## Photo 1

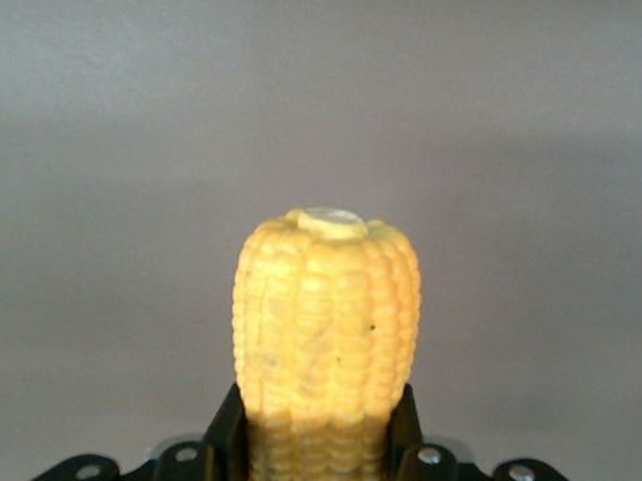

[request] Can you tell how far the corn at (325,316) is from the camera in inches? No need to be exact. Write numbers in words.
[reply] Five inches
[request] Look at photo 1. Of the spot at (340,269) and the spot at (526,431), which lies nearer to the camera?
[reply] The spot at (340,269)
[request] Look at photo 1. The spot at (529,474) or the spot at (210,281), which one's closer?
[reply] The spot at (529,474)
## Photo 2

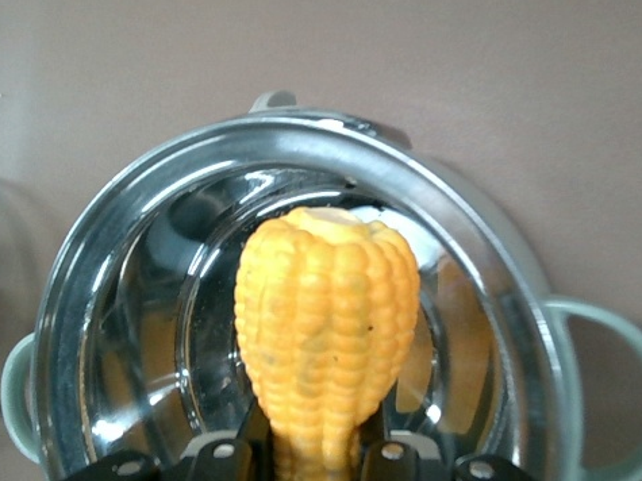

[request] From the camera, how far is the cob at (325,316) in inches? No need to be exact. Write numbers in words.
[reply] Five inches
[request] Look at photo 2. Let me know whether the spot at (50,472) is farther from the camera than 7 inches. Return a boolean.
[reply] True
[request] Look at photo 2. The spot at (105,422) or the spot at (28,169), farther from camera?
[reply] The spot at (28,169)
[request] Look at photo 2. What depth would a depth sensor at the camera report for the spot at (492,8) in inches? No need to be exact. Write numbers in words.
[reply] Twelve inches
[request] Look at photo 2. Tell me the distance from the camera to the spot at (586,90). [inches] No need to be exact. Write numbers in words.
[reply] Eleven inches
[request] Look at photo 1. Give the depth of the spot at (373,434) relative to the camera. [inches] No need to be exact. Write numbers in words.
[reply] Five inches
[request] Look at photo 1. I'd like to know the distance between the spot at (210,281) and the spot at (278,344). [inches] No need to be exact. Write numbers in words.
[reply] Nine inches
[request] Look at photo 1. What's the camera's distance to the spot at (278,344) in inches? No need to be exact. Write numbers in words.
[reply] Five inches
